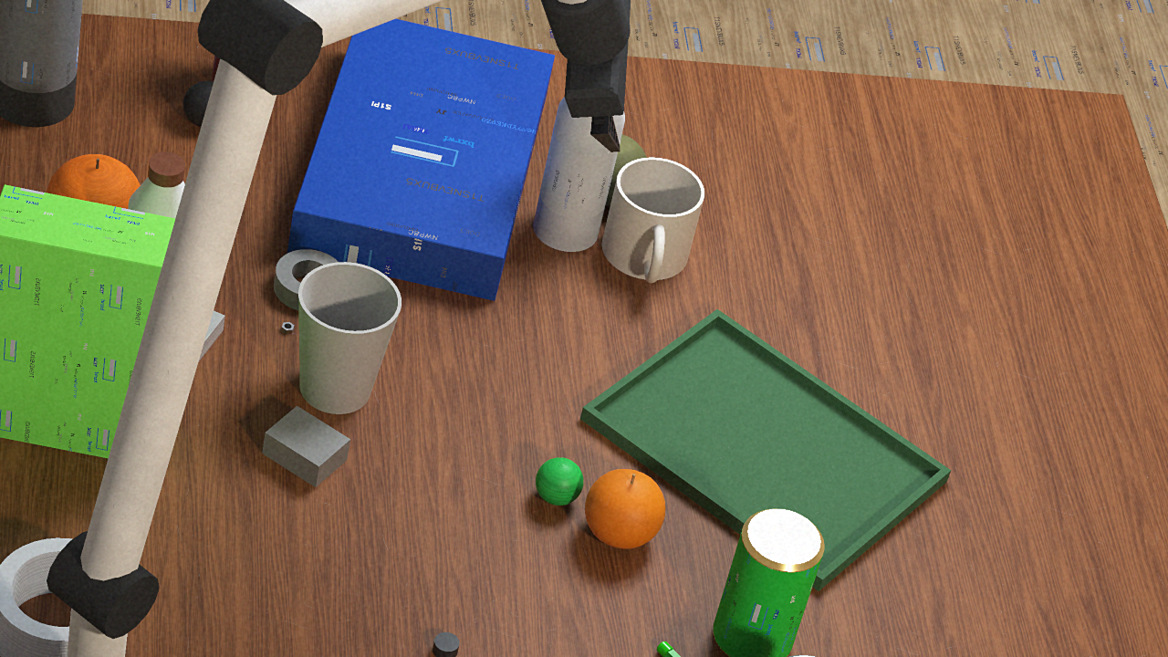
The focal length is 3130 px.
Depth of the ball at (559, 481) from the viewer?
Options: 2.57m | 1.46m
2.57m
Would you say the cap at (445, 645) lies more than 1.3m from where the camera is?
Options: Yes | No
Yes
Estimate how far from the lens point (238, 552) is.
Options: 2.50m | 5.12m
2.50m
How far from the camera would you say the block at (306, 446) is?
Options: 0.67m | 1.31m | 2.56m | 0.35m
2.56m
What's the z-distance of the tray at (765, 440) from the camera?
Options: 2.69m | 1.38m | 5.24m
2.69m
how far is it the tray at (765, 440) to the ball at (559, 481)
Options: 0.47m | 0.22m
0.22m
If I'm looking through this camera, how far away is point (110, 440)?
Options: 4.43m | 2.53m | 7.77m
2.53m
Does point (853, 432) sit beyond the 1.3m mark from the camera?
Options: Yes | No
Yes
